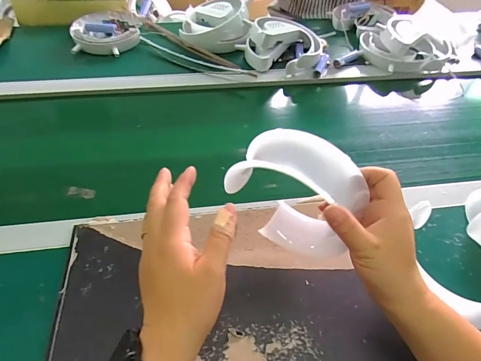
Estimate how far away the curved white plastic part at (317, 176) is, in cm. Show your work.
Edge pixels: (224, 186), (347, 248)
Actual size ≈ 15.0 cm
Size in pixels = √((347 − 224)² + (248 − 186)²) = 138 px
Focal length ≈ 330 px
Distance from the camera = focal length × actual size / size in pixels = 330 × 15.0 / 138 = 35.9 cm
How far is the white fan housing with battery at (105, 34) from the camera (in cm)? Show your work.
Edge pixels: (69, 34), (140, 34)
Actual size ≈ 15.9 cm
Size in pixels = 140 − 69 = 71 px
Distance from the camera = focal length × actual size / size in pixels = 330 × 15.9 / 71 = 73.9 cm
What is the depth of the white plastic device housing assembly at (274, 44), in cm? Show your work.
Edge pixels: (235, 45), (324, 45)
Actual size ≈ 19.3 cm
Size in pixels = 324 − 235 = 89 px
Distance from the camera = focal length × actual size / size in pixels = 330 × 19.3 / 89 = 71.6 cm
